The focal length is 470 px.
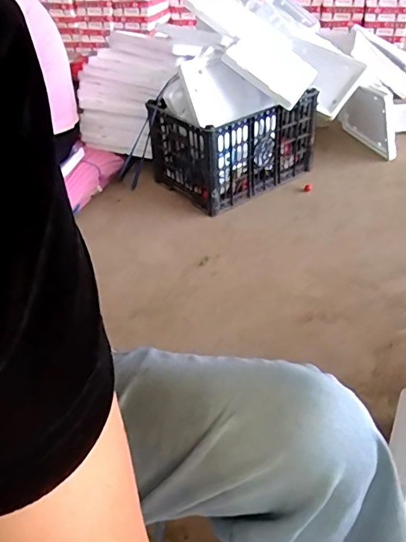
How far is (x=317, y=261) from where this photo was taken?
4.145 feet

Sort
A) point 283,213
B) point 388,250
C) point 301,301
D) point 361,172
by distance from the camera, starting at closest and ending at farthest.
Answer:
point 301,301
point 388,250
point 283,213
point 361,172

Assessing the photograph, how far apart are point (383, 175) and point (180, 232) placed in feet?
2.587

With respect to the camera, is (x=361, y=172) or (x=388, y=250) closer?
(x=388, y=250)

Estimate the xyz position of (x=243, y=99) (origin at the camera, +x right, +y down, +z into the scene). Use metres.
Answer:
(0.126, -0.536, 1.458)

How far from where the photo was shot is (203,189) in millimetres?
1508

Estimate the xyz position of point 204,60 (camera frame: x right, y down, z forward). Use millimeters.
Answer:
(6, -654, 1448)

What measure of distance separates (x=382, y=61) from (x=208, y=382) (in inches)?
92.40

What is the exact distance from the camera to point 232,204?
5.093ft

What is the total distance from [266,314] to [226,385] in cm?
77.0

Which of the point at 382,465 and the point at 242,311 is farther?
the point at 242,311

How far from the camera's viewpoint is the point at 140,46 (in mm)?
1547

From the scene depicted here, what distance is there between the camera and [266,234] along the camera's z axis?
54.75 inches

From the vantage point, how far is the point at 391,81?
7.345 ft

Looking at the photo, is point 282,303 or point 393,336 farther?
point 282,303

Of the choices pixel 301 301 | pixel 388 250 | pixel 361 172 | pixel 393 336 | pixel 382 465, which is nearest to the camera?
pixel 382 465

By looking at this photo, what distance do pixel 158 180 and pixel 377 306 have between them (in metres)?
0.896

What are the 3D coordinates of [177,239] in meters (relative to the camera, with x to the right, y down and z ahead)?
(-0.079, -0.098, 1.451)

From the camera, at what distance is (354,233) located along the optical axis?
1361mm

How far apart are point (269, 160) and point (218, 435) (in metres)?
1.317

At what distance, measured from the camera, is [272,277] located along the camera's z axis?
4.089ft

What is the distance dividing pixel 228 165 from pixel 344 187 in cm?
48.1

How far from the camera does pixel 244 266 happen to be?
1.303 meters
